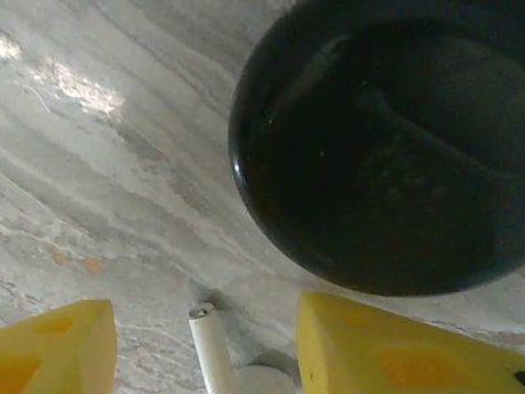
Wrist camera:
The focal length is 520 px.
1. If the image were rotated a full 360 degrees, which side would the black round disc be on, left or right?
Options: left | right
right
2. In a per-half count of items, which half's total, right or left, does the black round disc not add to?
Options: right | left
left
